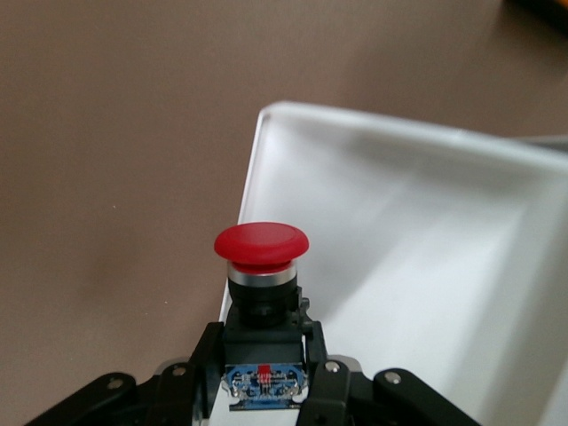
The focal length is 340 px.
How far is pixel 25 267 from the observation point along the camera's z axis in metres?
0.347

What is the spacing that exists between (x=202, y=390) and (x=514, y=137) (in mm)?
342

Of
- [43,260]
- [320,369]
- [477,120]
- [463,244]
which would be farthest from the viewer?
[43,260]

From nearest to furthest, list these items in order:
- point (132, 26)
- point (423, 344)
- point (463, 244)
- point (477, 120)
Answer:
point (463, 244) → point (423, 344) → point (132, 26) → point (477, 120)

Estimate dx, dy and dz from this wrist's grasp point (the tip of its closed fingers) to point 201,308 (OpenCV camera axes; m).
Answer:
(-0.077, 0.039, 0.196)

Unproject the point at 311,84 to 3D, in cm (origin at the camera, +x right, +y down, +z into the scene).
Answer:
(2.3, -11.6, 30.7)

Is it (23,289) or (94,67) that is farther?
(23,289)

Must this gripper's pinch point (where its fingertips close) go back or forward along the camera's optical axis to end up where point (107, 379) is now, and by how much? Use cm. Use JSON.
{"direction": "back", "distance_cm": 5.6}

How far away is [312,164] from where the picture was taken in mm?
267

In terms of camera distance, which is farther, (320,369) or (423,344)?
(423,344)

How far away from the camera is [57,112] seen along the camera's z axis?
31.1 cm

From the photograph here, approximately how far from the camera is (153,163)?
0.323 m

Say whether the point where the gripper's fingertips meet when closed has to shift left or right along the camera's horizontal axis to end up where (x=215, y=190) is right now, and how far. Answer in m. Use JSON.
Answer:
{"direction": "left", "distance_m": 0.057}

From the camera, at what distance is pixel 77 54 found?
0.299 m

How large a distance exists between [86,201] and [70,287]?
96mm

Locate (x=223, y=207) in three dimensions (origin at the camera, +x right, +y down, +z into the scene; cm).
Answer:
(-6.1, -0.7, 33.4)

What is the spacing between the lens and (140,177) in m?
0.326

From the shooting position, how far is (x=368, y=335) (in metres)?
0.271

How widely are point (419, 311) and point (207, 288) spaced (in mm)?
206

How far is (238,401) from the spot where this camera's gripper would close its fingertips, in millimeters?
29

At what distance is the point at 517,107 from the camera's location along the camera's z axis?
0.313 m

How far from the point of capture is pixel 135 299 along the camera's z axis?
0.356 meters

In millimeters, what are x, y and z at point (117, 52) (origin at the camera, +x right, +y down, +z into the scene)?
(-148, -142, 299)

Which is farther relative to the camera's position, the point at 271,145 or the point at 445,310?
the point at 271,145

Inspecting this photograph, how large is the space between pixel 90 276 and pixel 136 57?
21.9 cm

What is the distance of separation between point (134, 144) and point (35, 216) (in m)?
0.125

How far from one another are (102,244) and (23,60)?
17.7 centimetres
